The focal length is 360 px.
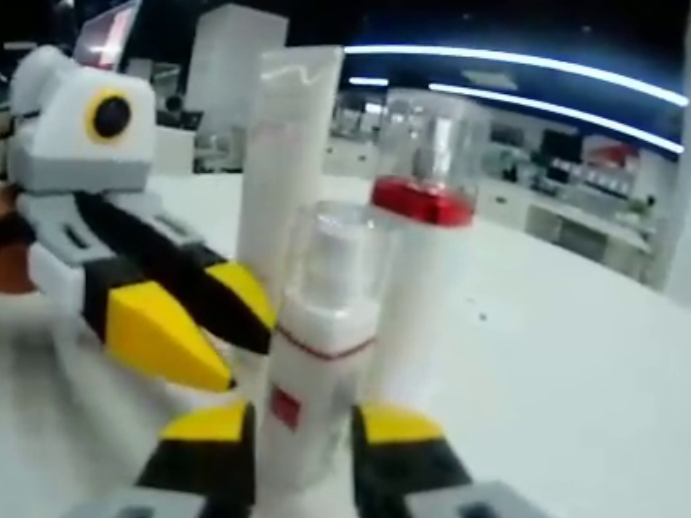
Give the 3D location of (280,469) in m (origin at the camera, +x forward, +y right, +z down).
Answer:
(0.133, -0.025, 0.090)

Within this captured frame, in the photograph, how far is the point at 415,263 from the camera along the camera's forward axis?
0.428 ft

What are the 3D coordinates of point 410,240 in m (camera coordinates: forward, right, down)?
(0.130, 0.024, -0.006)

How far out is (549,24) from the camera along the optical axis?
2804 millimetres

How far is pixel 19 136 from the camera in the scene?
11.6 centimetres

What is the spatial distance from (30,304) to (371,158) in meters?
2.761

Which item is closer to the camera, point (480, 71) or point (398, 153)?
point (398, 153)

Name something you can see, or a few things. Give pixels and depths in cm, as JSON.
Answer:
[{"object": "small bottle", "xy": [314, 359], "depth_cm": 10.8}]

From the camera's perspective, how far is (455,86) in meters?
5.394

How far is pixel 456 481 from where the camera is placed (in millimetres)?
70

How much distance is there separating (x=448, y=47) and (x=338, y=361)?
5.509 meters

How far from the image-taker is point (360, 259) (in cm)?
10.4

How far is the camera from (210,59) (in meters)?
4.181

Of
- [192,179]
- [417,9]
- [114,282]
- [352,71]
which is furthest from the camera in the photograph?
[352,71]

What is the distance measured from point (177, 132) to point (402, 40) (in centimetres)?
417.6

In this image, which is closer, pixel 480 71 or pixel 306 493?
pixel 306 493

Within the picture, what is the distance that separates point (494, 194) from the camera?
2137mm

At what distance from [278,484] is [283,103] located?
186 mm
